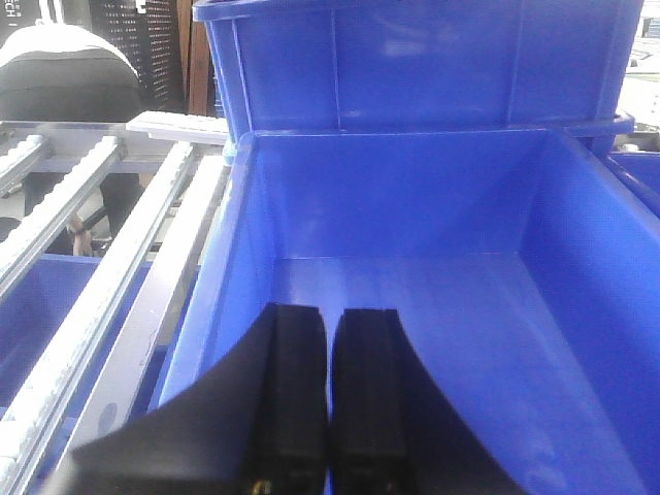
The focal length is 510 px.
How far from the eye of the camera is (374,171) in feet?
1.87

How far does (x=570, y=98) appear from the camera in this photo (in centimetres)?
56.4

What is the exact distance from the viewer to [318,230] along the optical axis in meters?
0.61

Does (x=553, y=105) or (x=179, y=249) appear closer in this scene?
(x=553, y=105)

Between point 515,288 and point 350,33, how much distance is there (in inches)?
13.07

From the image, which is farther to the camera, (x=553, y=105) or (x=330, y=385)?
(x=553, y=105)

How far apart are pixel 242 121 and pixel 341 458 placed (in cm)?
51.8

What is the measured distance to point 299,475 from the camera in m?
0.07

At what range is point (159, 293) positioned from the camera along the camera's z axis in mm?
568

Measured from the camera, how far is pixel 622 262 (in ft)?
1.40

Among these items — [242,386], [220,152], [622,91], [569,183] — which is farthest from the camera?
[220,152]

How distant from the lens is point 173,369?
11.35 inches

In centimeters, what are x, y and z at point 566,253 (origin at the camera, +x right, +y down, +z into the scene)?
(25.2, 3.0, 51.7)

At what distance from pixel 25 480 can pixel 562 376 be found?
0.48 metres

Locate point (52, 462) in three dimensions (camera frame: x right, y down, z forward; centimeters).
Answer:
(-22.0, 20.0, 43.2)

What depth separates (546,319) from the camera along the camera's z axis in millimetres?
538

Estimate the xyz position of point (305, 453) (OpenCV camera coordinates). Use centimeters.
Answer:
(-0.1, 3.4, 7.7)

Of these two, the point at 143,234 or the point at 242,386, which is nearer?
the point at 242,386

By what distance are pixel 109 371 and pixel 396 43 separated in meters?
0.42

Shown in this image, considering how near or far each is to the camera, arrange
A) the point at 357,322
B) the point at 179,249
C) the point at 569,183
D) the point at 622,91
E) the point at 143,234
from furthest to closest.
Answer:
the point at 143,234 → the point at 179,249 → the point at 622,91 → the point at 569,183 → the point at 357,322

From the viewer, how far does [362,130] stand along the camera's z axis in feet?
1.85

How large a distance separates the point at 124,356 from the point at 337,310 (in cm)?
21.8

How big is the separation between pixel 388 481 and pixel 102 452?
3.8cm
